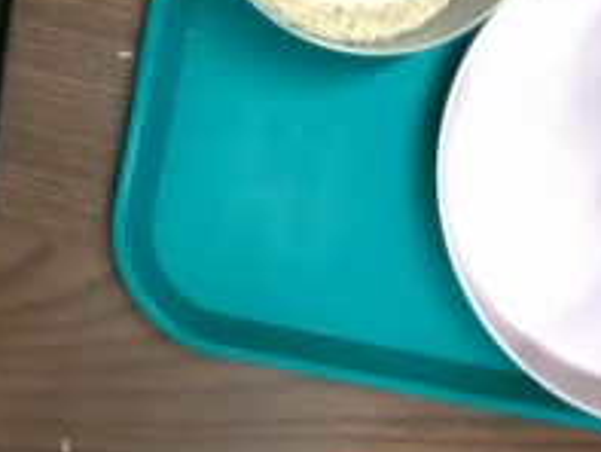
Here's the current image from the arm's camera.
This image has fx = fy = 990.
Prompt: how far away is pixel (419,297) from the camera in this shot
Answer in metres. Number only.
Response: 0.393

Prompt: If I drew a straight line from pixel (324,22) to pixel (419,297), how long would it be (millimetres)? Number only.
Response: 110

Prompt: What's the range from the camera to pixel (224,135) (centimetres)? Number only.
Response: 38.1

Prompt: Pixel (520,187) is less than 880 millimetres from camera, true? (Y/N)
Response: Y

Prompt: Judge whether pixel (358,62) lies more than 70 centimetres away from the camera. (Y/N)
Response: N

